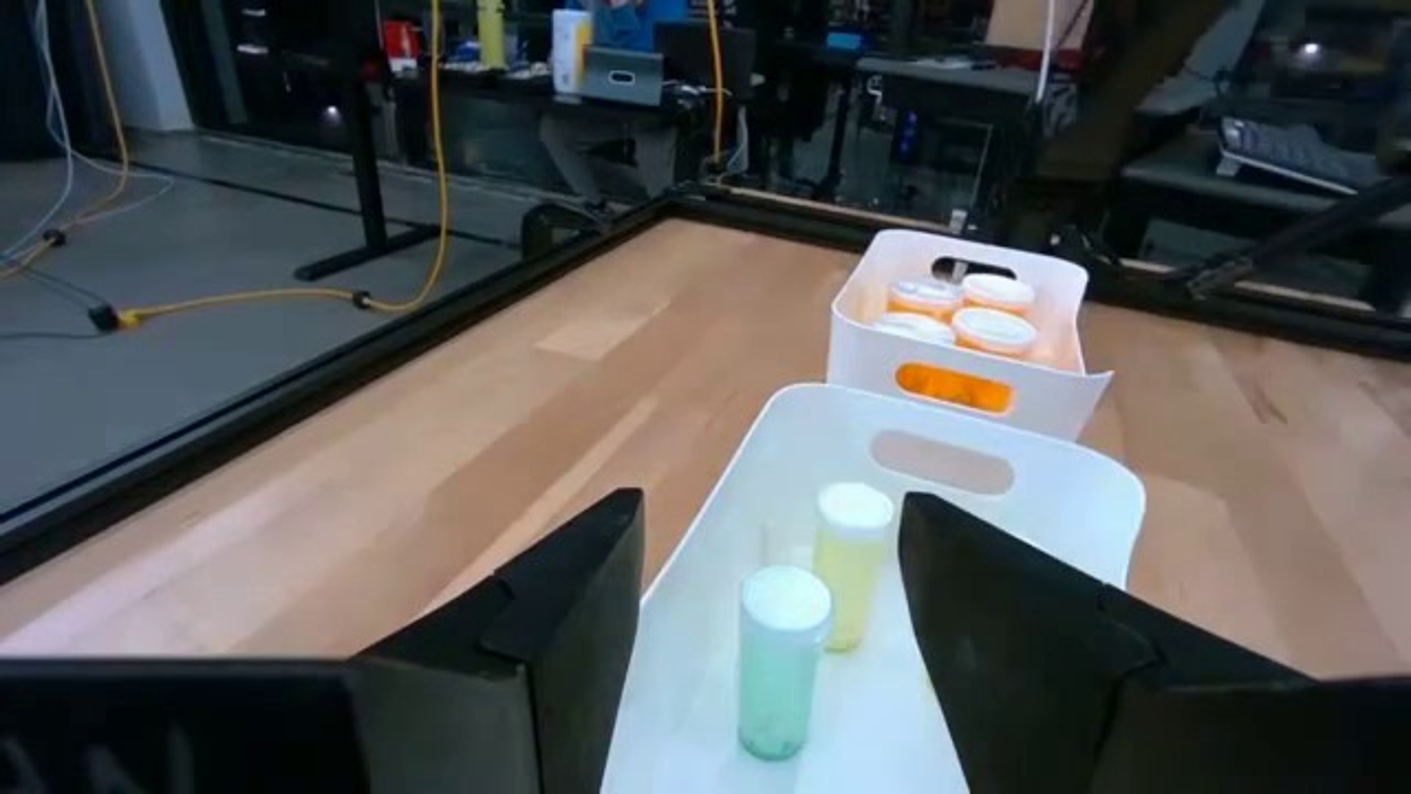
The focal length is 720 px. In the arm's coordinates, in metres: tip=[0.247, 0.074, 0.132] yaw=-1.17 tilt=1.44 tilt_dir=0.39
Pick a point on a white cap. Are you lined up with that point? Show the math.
White cap: pixel (854, 506)
Going straight down, the gripper lands: below the image
Gap right in the image ~ 0.048 m
Gap up in the image ~ 0.120 m
Image right, in the arm's axes = (cos(yaw), sin(yaw)) = (cos(-1.17), sin(-1.17)) = (0.390, -0.921)
Image up, in the arm's axes = (-sin(yaw), cos(yaw)) = (0.921, 0.390)
Move = gap right * image right + gap up * image up = 0.048 * (0.390, -0.921) + 0.120 * (0.921, 0.390) = (0.129, 0.003) m
Target = tip + move = (0.247, 0.074) + (0.129, 0.003) = (0.376, 0.077) m
Length of the move = sqrt(0.129**2 + 0.003**2) = 0.129 m
Lined up (within 0.02 m)? 0.129 >= 0.02, so no
